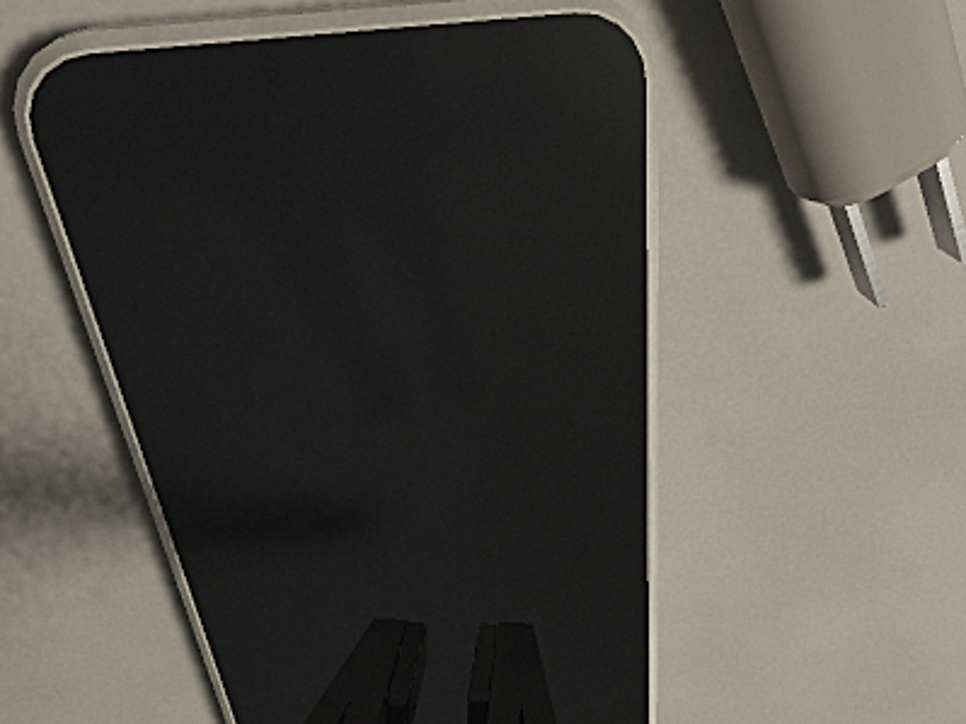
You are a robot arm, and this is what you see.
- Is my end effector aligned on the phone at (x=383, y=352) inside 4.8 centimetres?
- Yes.
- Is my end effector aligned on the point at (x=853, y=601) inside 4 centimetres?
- No.
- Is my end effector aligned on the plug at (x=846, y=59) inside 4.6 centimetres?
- No.
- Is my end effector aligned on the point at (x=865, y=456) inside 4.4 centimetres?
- No.
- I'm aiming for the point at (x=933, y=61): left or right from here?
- Right.
